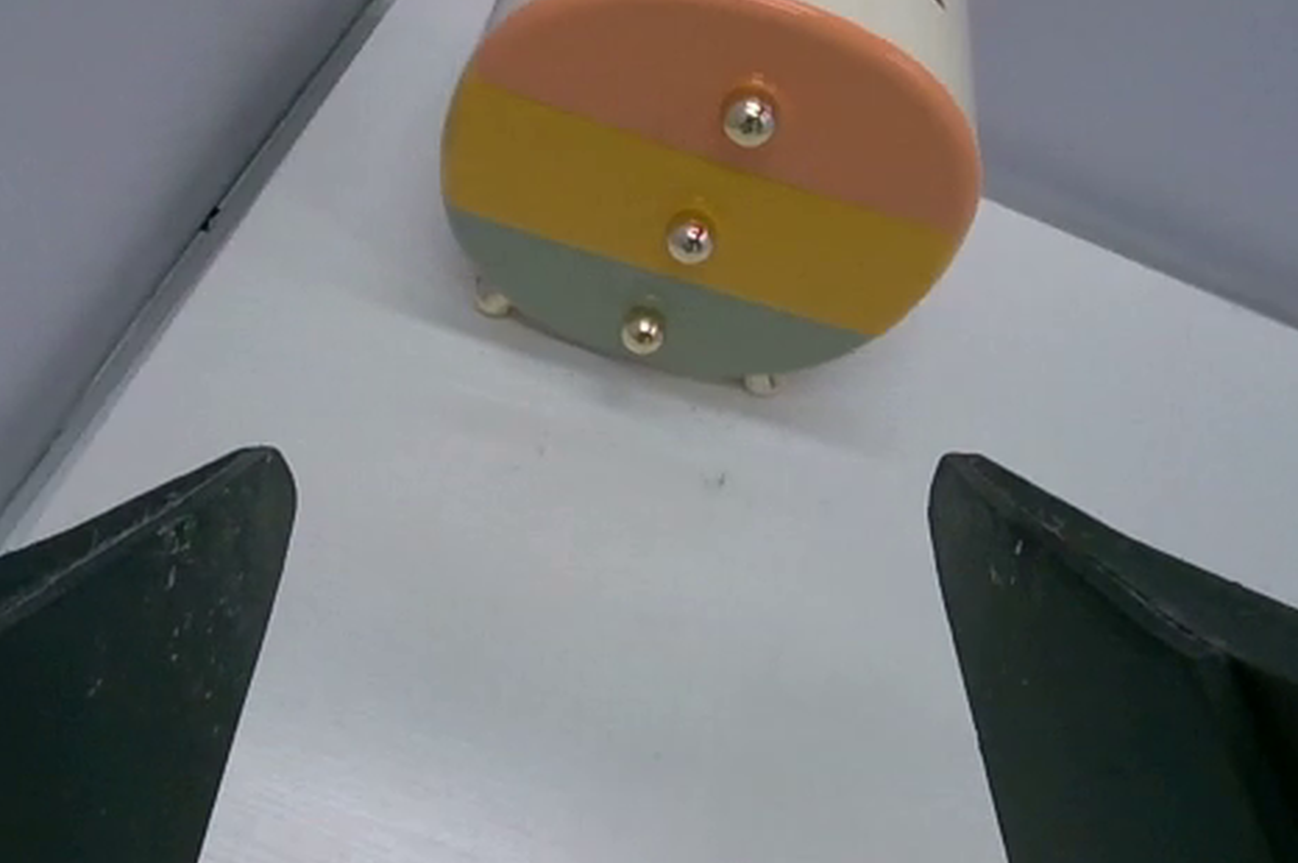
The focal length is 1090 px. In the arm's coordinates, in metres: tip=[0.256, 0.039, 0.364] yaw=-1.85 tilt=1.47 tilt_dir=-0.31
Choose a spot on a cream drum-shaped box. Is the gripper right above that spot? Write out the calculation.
Cream drum-shaped box: at (708, 173)
Going straight down, the gripper lands at: (414, 860)
Offset right in the image: about 0.070 m
Offset up in the image: about 0.216 m
Image right, in the arm's axes = (cos(yaw), sin(yaw)) = (cos(-1.85), sin(-1.85)) = (-0.276, -0.961)
Image up, in the arm's axes = (-sin(yaw), cos(yaw)) = (0.961, -0.276)
Move = offset right * image right + offset up * image up = 0.070 * (-0.276, -0.961) + 0.216 * (0.961, -0.276) = (0.188, -0.127) m
New position = tip + move = (0.256, 0.039) + (0.188, -0.127) = (0.444, -0.088) m
Distance to move = sqrt(0.188^2 + (-0.127)^2) = 0.227 m
Lined up (within 0.02 m)? 0.227 >= 0.02, so no
